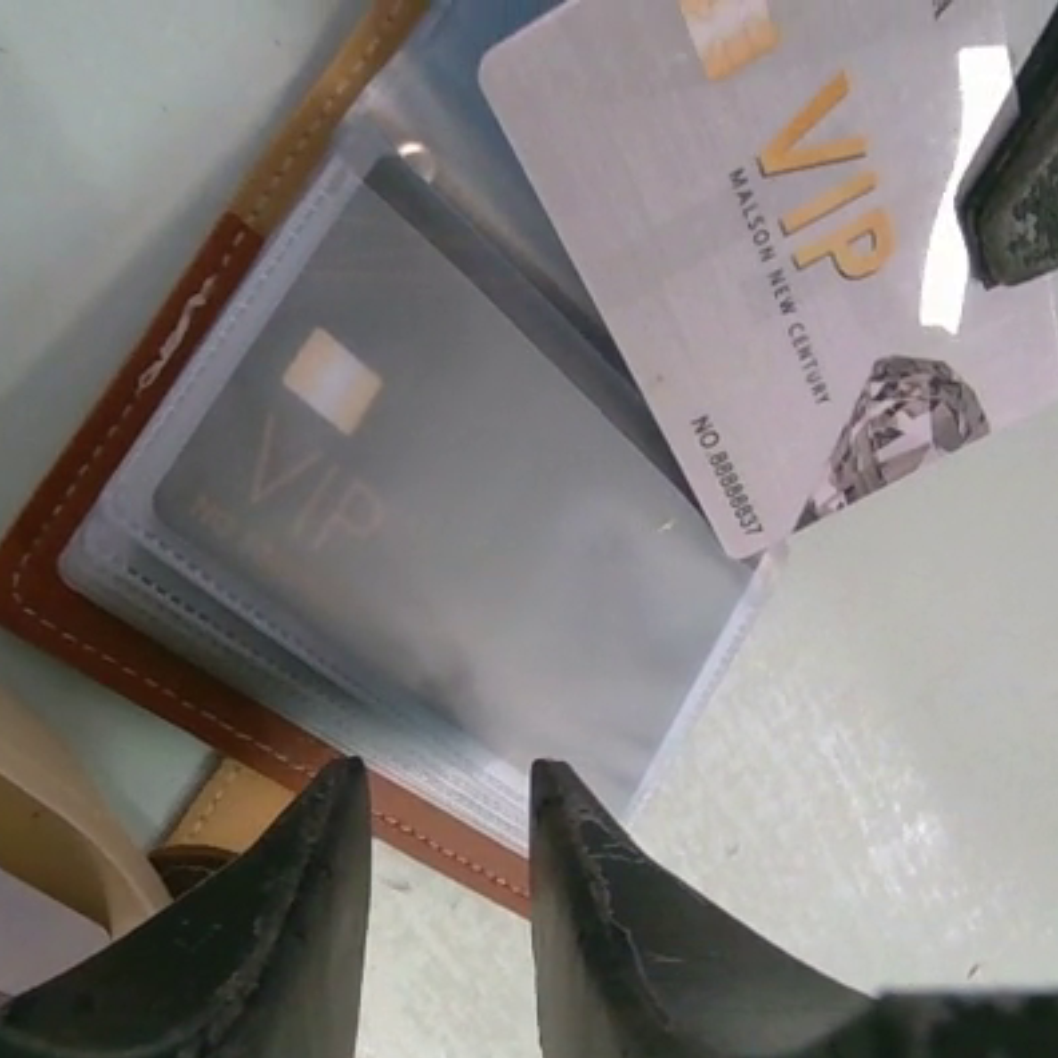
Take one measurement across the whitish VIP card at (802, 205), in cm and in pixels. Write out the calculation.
Actual size: about 5.3 cm
Edge pixels: (602, 308), (1002, 104)
Size in the image = sqrt((1002 - 602)^2 + (308 - 104)^2) = 449 px
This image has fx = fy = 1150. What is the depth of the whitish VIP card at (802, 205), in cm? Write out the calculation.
Depth = focal length * actual size / size in the image = 1150 * 5.3 / 449 = 13.6 cm
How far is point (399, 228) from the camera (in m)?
0.148
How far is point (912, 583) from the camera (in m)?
0.218
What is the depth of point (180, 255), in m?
0.142
